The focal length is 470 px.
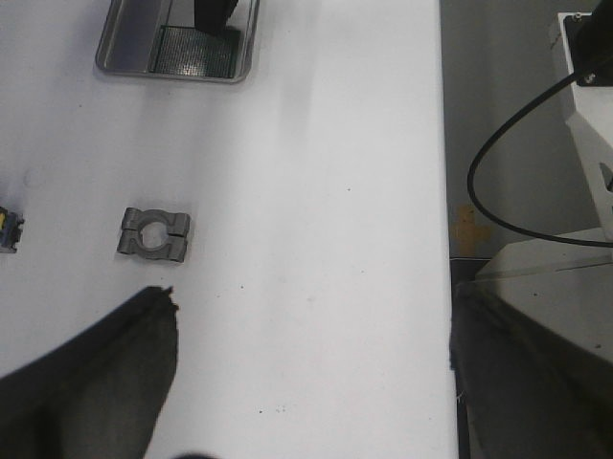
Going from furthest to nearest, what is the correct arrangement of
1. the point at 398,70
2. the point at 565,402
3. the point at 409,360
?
the point at 398,70, the point at 409,360, the point at 565,402

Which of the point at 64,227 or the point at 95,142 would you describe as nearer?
the point at 64,227

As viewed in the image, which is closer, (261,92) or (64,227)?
(64,227)

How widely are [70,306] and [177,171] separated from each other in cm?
13.5

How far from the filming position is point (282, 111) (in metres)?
0.43

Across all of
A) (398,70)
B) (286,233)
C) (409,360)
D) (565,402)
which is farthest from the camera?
(398,70)

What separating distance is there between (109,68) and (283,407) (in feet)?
1.10

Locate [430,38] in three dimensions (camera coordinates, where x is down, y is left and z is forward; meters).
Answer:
(-0.164, -0.119, 0.456)

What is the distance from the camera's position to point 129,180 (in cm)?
40.3

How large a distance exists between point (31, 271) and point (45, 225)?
0.04m

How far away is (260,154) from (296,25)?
0.14 metres

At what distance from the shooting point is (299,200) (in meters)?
0.40

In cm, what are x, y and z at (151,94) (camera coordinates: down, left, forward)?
(-10.5, 14.3, 43.4)

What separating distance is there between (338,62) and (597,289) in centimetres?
48.2

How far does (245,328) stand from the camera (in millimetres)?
360

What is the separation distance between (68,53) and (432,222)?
1.218 feet

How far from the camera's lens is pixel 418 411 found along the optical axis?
340 millimetres

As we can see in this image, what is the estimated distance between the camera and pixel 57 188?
40.0 cm

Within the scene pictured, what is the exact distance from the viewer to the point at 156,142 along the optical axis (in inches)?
16.40

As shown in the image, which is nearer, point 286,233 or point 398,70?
point 286,233

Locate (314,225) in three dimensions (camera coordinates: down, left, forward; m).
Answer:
(0.014, -0.006, 0.390)

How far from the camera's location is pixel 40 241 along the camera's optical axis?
384 mm

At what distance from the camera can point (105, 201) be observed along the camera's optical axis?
0.40 metres
